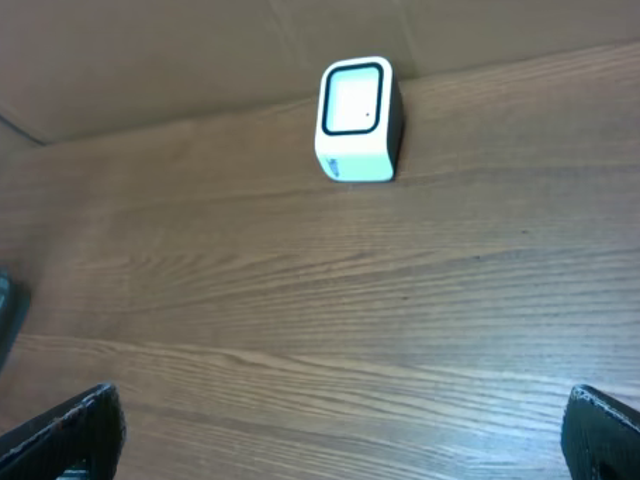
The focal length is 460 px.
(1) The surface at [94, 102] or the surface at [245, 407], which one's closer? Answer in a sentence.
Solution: The surface at [245, 407] sits closer.
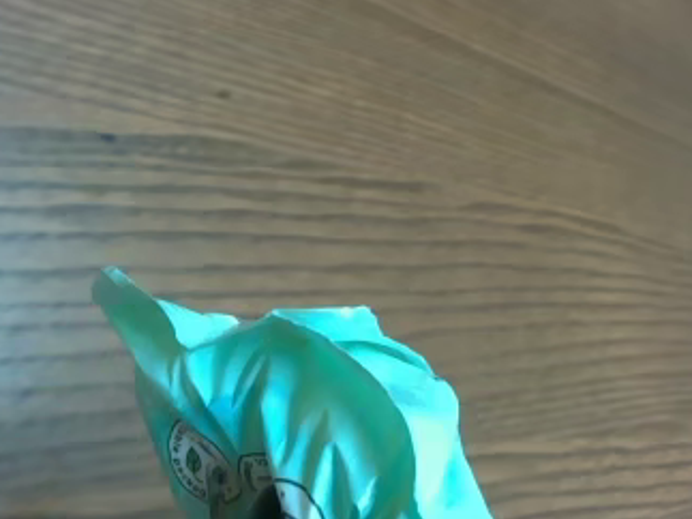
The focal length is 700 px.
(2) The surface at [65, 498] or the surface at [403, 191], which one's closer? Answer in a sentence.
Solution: The surface at [65, 498] sits closer.
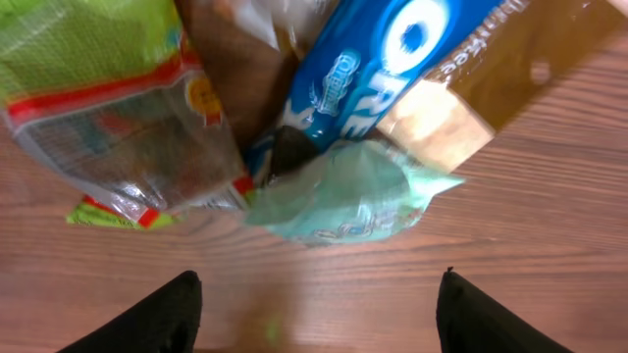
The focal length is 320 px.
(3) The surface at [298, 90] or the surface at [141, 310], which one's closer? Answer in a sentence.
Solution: The surface at [141, 310] sits closer.
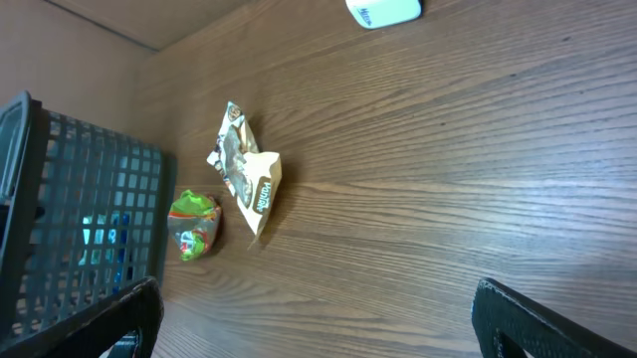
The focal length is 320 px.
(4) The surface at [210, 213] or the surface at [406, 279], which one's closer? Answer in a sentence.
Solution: The surface at [406, 279] sits closer.
